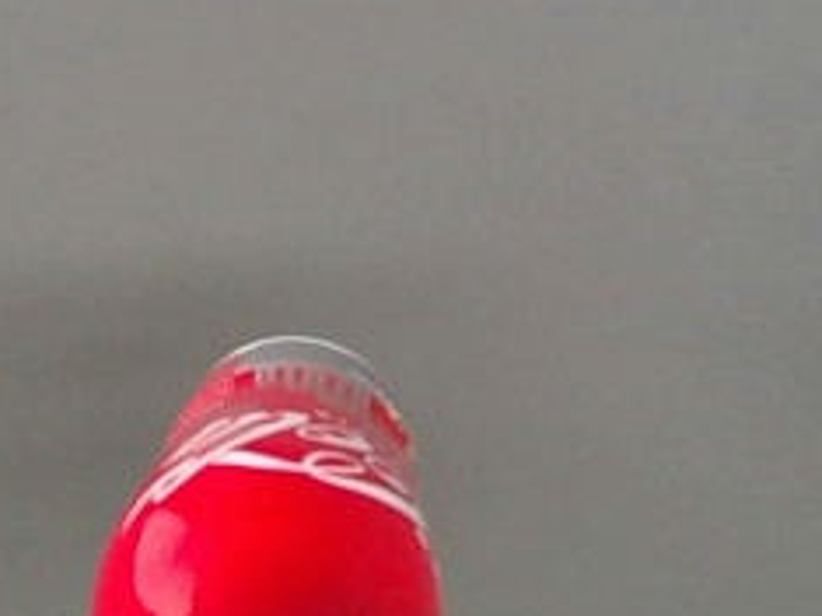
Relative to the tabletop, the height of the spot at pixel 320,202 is 0.0 centimeters.
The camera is 51.8 centimeters above the tabletop.
